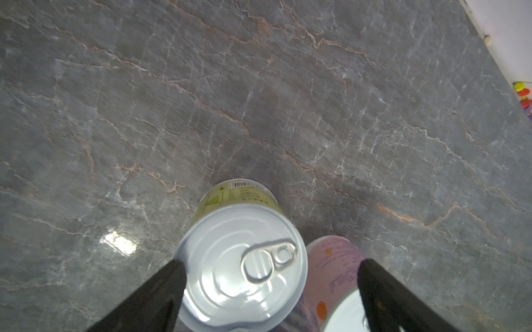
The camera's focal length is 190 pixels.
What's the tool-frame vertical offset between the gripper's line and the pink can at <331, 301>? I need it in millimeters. down 44 millimetres
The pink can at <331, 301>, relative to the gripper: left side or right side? right
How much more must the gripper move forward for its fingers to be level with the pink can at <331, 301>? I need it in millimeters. 9 millimetres
